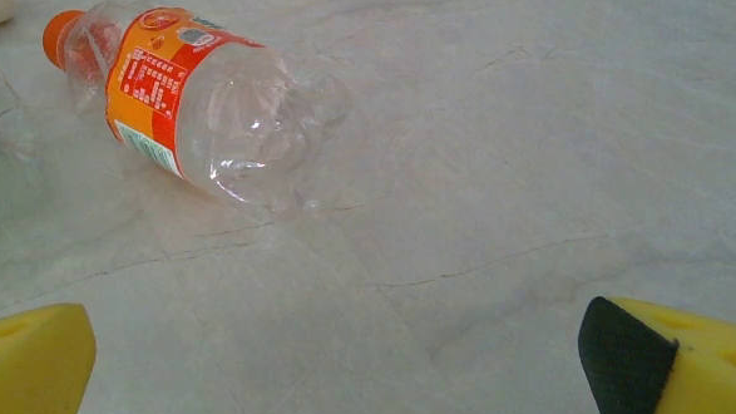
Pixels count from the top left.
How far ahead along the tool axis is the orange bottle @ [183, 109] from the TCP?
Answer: Approximately 7.8cm.
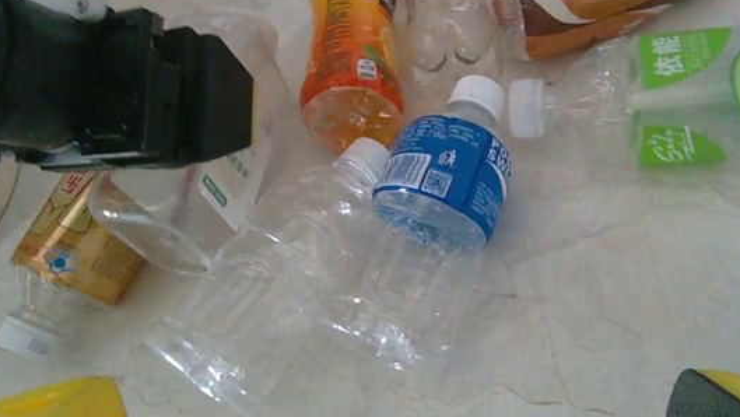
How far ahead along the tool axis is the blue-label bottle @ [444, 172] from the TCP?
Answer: Approximately 17.0cm.
